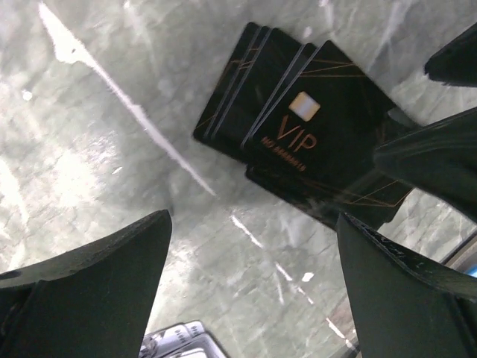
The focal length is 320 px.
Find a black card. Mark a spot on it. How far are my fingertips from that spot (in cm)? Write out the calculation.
Where the fingertips would meet: at (252, 218), depth ≈ 14.9 cm
Black card: at (318, 134), depth ≈ 14.8 cm
Ahead = object depth - fingertip depth = 14.8 - 14.9 = -0.1 cm
Right of the fingertips ≈ 3.0 cm
Down from the fingertips ≈ -3.9 cm
Total distance = sqrt(ahead^2 + right^2 + down^2) = sqrt((-0.1)^2 + 3.0^2 + (-3.9)^2) = 4.9 cm
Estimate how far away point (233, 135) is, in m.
0.14
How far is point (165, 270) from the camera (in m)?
0.17
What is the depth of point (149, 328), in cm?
18.1
